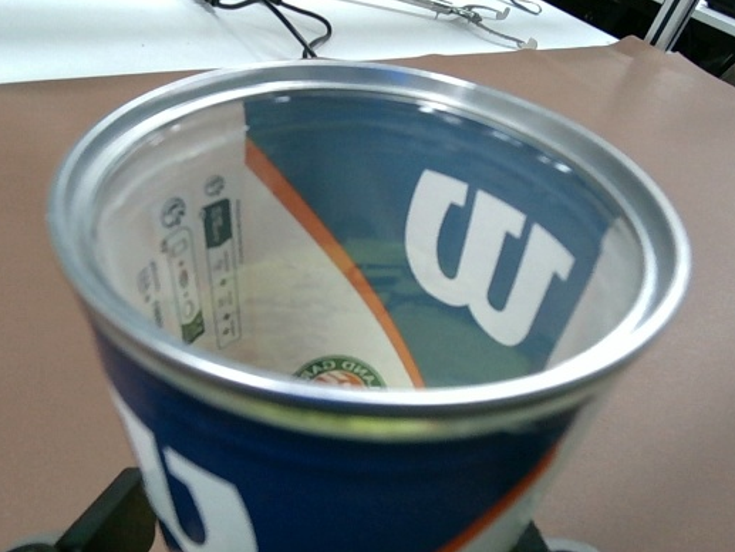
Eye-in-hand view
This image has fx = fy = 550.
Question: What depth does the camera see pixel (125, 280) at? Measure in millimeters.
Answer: 110 mm

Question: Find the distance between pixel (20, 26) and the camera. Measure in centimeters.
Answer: 56.1 cm

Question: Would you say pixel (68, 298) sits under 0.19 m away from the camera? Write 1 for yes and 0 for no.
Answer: 0

